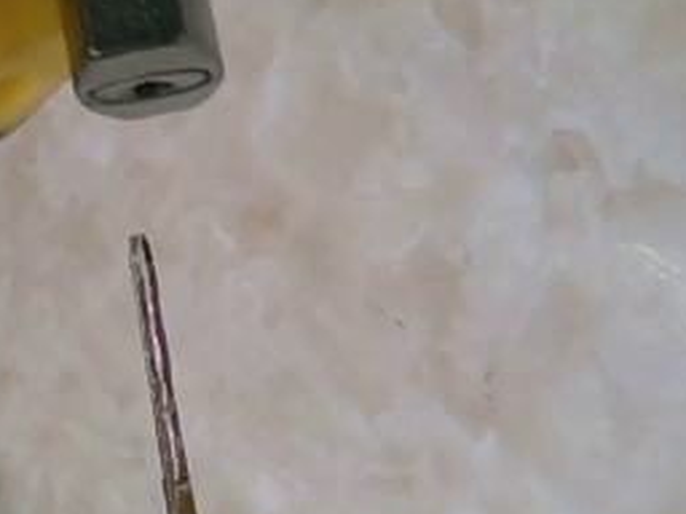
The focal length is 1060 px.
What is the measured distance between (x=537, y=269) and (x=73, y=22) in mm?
253

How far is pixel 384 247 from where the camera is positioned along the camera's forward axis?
0.35m

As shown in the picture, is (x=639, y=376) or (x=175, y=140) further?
(x=175, y=140)

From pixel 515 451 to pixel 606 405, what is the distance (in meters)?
0.03

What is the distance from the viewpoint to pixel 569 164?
1.050 feet

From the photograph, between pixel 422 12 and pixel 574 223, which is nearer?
pixel 574 223

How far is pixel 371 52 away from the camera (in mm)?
372

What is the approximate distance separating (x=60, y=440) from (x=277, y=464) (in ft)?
0.39

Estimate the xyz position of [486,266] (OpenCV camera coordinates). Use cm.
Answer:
(4.2, 0.3, 33.0)

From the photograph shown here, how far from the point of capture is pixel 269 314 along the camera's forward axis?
14.84 inches

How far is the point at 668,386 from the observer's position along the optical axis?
0.29 meters

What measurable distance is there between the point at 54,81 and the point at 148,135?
324mm

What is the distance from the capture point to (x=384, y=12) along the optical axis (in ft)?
1.22

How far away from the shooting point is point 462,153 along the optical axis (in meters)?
0.34

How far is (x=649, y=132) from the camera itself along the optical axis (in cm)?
30.7

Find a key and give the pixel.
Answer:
(164, 402)

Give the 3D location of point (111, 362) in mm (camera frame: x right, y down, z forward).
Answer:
(-94, 43, 422)

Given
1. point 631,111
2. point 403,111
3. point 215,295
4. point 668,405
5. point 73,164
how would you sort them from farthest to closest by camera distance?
point 73,164 > point 215,295 > point 403,111 > point 631,111 > point 668,405
